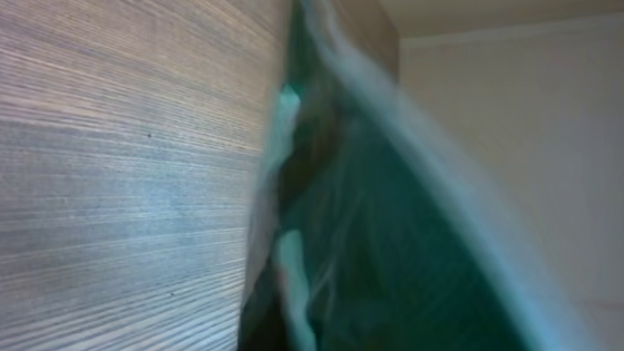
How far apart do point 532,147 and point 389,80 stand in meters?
0.370

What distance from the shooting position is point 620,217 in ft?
2.495

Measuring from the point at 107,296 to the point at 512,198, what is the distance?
859 mm

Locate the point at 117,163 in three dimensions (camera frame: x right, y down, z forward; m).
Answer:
(-0.147, -0.009, 0.274)

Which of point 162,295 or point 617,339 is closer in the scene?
point 162,295

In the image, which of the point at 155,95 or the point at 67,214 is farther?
the point at 155,95

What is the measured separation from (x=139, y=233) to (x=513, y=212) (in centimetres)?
83.4

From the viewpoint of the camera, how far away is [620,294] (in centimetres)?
76.1

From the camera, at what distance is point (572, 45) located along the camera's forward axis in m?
0.790

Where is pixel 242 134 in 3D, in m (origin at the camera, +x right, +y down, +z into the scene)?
(-0.077, -0.046, 0.402)

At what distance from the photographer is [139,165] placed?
290 mm

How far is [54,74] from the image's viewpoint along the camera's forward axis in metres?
0.232

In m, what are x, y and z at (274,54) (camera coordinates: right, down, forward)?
(-0.046, -0.151, 0.450)

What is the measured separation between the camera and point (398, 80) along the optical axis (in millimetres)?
962

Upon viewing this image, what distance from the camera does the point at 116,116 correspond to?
0.271 meters

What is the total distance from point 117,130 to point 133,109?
0.022m

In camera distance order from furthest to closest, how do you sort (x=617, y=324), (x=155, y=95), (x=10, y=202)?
(x=617, y=324) → (x=155, y=95) → (x=10, y=202)

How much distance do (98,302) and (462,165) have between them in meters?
0.838

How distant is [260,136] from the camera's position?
431 millimetres

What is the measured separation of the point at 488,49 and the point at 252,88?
27.76 inches

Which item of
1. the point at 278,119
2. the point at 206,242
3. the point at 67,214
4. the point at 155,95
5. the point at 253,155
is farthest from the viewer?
the point at 278,119

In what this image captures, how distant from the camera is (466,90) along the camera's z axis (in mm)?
896

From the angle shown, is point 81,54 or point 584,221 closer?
point 81,54
